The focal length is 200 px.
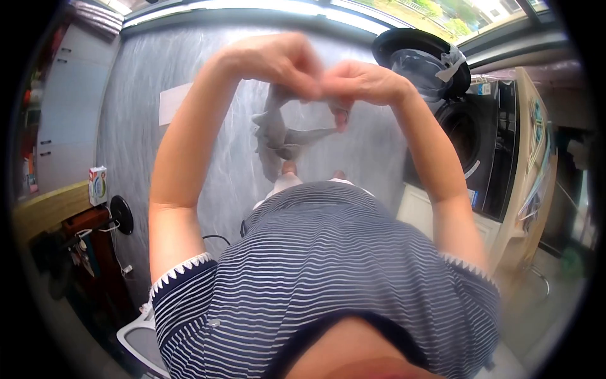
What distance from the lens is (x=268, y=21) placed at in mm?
954

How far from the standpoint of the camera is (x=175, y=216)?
0.206 m

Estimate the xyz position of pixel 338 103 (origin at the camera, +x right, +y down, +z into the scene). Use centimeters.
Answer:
(4.0, -9.7, 22.3)

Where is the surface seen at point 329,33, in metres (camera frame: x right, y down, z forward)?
(0.151, -0.998, 1.015)

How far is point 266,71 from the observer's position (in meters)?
0.162

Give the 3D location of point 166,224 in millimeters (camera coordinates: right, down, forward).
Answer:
(-175, 53, 194)

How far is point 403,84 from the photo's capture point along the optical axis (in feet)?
0.662

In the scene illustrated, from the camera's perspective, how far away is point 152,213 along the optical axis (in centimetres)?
18.9

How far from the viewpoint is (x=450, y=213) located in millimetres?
216

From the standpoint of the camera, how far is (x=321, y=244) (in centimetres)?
20.2

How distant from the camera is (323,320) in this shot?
0.419 ft

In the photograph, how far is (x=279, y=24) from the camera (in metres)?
0.970
